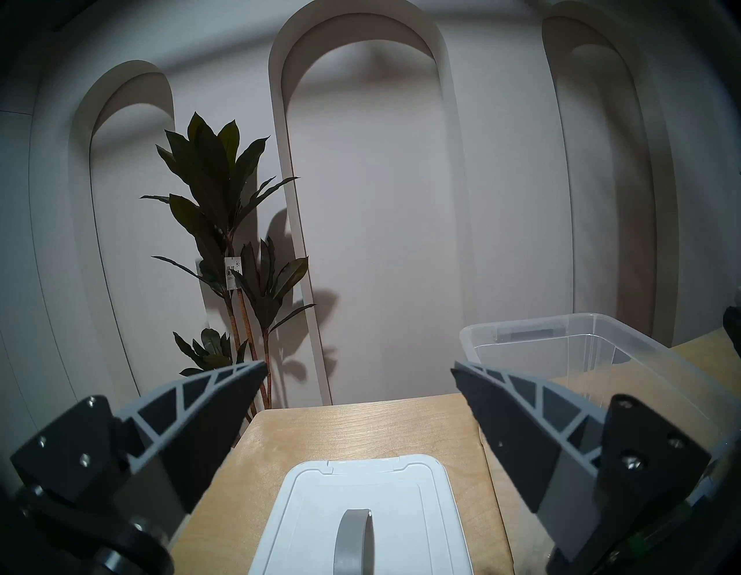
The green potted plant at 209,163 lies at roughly 88.6 cm from the camera.
